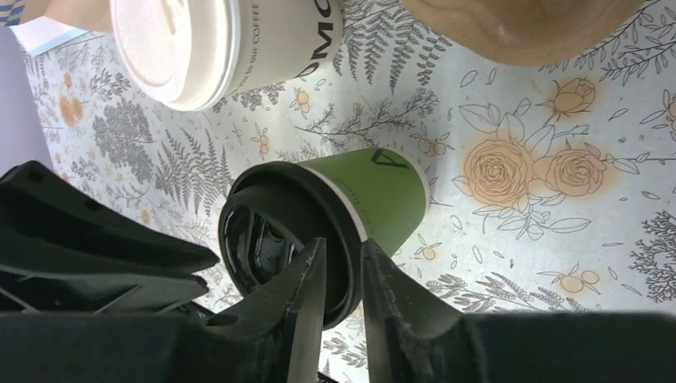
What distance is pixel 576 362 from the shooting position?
0.099 ft

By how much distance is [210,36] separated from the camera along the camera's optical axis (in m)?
0.177

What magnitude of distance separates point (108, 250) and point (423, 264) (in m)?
0.205

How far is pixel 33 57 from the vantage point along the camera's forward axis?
1.958 feet

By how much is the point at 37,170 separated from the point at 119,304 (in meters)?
0.091

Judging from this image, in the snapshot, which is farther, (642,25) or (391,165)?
(391,165)

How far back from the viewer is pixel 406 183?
0.236m

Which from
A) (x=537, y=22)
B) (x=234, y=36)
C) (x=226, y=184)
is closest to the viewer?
(x=537, y=22)

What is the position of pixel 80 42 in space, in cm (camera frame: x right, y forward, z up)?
(-32.2, 49.5, 18.7)

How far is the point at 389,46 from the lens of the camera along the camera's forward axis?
251mm

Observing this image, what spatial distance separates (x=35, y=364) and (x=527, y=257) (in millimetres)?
249

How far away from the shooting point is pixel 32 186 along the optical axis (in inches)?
8.78

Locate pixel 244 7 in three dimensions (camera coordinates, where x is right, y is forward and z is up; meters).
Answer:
(-0.044, 0.186, 0.087)

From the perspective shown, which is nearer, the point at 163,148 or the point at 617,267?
the point at 617,267

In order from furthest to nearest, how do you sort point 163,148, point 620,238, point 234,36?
point 163,148 > point 620,238 > point 234,36

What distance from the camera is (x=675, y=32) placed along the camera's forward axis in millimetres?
169

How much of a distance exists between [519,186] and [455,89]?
2.69 inches

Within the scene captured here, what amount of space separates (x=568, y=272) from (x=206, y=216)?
1.156 ft

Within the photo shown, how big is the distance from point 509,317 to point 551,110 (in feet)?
0.677

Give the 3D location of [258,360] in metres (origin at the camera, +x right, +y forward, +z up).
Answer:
(-0.010, 0.048, -0.021)

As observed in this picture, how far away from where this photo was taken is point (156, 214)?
506 mm

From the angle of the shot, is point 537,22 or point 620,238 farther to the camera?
point 620,238

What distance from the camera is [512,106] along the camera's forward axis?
21.8cm
